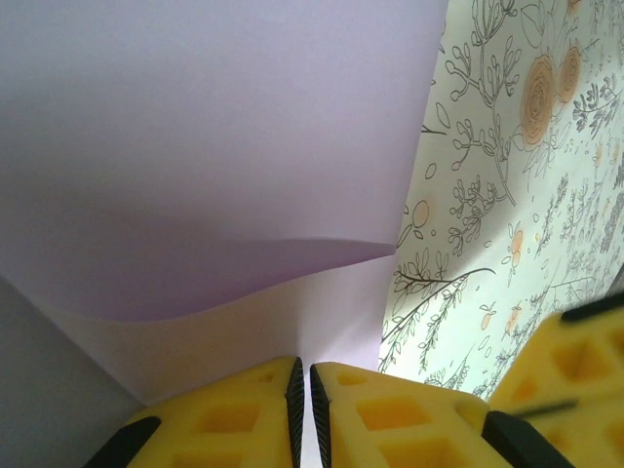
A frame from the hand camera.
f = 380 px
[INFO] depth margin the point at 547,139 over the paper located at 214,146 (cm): 11.8
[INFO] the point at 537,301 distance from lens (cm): 23.6
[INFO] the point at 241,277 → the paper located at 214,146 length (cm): 2.7
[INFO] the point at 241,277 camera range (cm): 7.8
